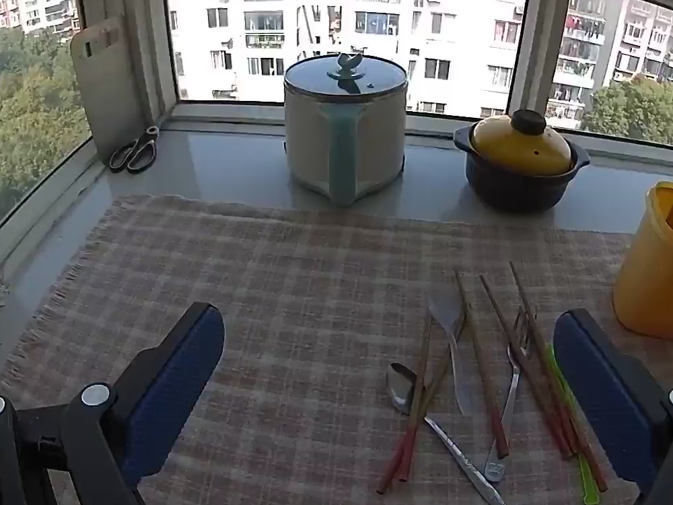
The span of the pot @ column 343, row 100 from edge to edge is 0.16 metres.
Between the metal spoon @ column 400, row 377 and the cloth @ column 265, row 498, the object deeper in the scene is the metal spoon.
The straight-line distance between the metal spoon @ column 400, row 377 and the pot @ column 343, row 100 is 0.31 metres.
